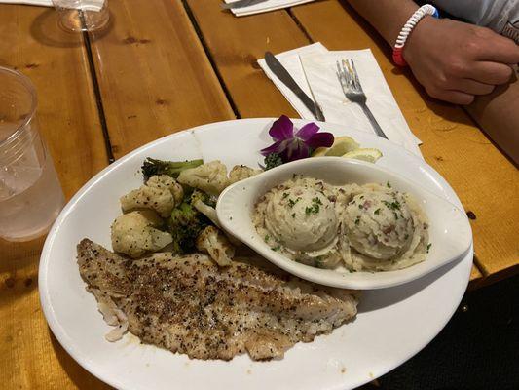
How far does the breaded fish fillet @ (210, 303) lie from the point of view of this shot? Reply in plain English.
Looking through the camera, the breaded fish fillet @ (210, 303) is about 51.2 centimetres away.
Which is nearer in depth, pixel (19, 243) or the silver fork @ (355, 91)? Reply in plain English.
Depth-wise, of pixel (19, 243) and the silver fork @ (355, 91), the nearer is pixel (19, 243).
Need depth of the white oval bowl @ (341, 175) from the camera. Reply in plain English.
The camera sees the white oval bowl @ (341, 175) at a depth of 54.6 centimetres.
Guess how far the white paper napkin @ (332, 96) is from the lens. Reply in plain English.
Measured from the camera, the white paper napkin @ (332, 96) is 66.6 centimetres away.
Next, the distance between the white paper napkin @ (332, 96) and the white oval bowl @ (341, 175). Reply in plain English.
Going straight from the white paper napkin @ (332, 96) to the white oval bowl @ (341, 175) covers 14.3 centimetres.
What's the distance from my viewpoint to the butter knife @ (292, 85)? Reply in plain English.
From the lens, the butter knife @ (292, 85) is about 67.2 centimetres away.
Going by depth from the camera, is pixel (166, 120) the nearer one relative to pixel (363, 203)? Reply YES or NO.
NO
